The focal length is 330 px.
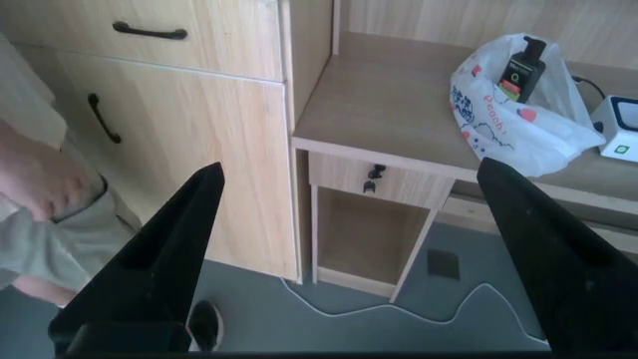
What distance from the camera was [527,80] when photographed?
583 millimetres

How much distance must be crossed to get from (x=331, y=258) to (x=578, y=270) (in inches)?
35.82

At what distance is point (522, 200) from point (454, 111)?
1.774ft

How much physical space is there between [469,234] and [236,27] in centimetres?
100.4

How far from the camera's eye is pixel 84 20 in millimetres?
490

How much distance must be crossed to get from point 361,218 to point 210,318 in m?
0.536

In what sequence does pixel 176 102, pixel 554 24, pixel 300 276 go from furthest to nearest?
1. pixel 300 276
2. pixel 554 24
3. pixel 176 102

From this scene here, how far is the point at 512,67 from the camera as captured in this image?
592mm

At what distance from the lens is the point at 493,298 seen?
1.008m

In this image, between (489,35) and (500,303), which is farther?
(500,303)

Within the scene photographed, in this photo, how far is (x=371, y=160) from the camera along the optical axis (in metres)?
0.557

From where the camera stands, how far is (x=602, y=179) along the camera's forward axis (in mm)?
525

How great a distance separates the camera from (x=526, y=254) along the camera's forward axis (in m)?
0.098

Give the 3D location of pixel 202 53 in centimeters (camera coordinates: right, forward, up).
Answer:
(-17.2, 48.5, 20.2)

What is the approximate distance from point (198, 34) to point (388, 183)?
1.288 feet

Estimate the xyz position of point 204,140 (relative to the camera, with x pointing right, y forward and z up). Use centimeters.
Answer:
(-21.5, 61.8, 9.2)

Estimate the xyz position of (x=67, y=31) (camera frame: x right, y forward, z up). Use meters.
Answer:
(-0.396, 0.513, 0.250)

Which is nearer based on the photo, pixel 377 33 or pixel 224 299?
pixel 377 33

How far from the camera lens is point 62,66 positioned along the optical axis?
56.6 centimetres

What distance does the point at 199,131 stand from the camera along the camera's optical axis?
0.603m

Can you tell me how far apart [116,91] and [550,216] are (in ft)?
2.201

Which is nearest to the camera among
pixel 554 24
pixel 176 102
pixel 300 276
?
pixel 176 102

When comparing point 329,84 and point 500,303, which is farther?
point 500,303
